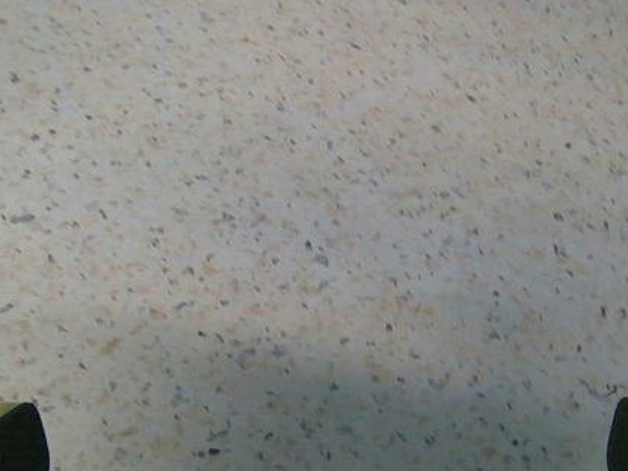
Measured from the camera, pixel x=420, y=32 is 27.8 centimetres away.
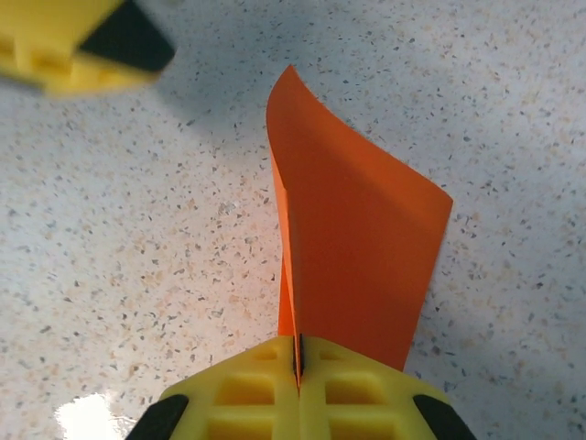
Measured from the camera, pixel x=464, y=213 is 16.0 centimetres away.
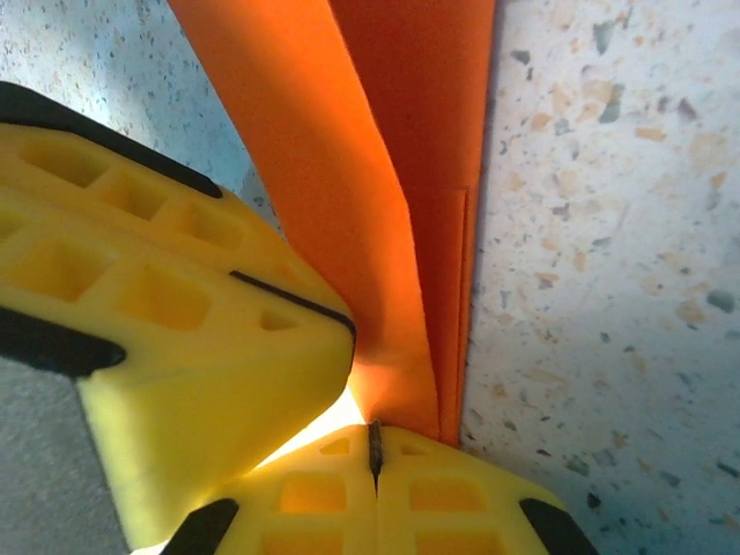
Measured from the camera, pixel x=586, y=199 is 6.1 centimetres away.
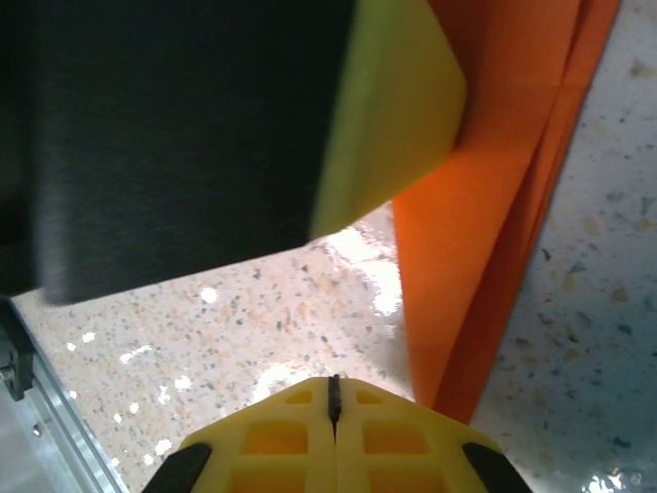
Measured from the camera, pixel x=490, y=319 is 8.2 centimetres away.
